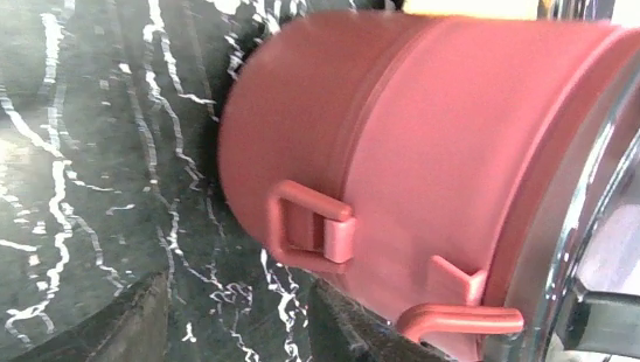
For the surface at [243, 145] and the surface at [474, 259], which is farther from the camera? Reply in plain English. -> Probably the surface at [243, 145].
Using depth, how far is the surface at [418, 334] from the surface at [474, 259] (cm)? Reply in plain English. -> Somewhere around 3.4 centimeters.
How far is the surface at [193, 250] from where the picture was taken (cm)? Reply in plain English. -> About 28.5 centimeters from the camera.
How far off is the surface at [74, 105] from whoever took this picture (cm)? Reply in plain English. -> The camera is 21.2 centimeters from the surface at [74, 105].
